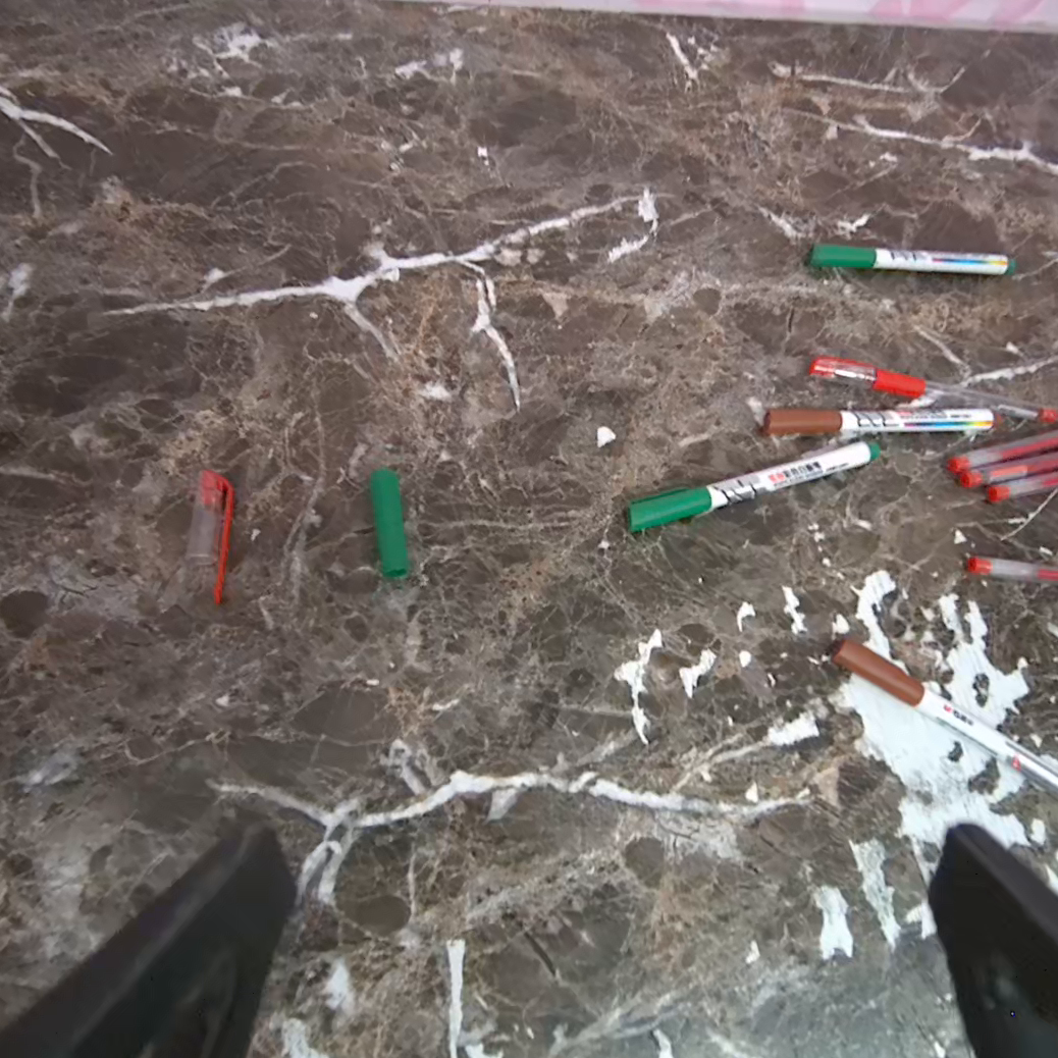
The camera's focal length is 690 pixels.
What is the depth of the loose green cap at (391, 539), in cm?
27.4
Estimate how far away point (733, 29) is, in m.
0.475
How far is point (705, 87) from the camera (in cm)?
44.5
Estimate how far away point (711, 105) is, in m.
0.440
